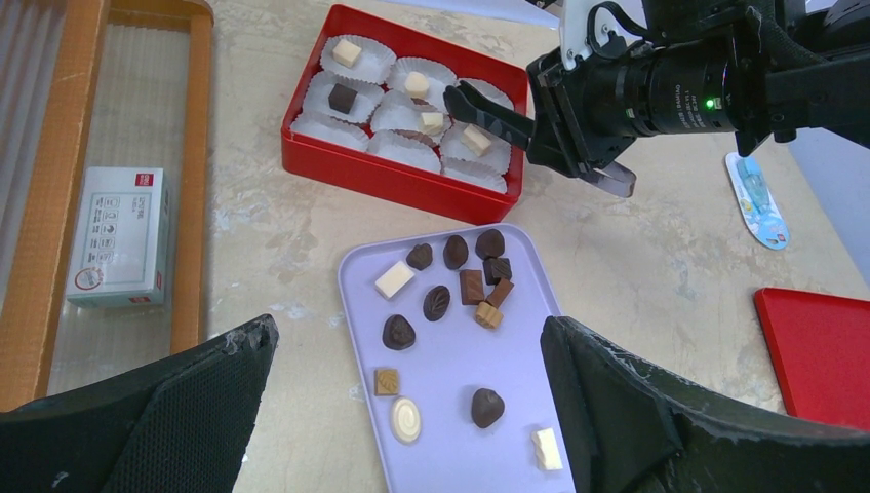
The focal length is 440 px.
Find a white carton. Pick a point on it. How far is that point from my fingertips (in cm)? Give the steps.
Where the fingertips would meet: at (418, 325), depth ≈ 14.8 cm
White carton: at (121, 237), depth ≈ 33.6 cm
Ahead = object depth - fingertip depth = 33.6 - 14.8 = 18.8 cm
Right of the fingertips ≈ -23.9 cm
Down from the fingertips ≈ -3.5 cm
Distance = sqrt(ahead^2 + right^2 + down^2) = sqrt(18.8^2 + (-23.9)^2 + (-3.5)^2) = 30.6 cm
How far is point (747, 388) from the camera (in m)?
0.513
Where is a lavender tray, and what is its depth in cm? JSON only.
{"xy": [450, 369], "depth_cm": 41.8}
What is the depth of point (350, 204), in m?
0.465
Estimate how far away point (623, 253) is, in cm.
54.6
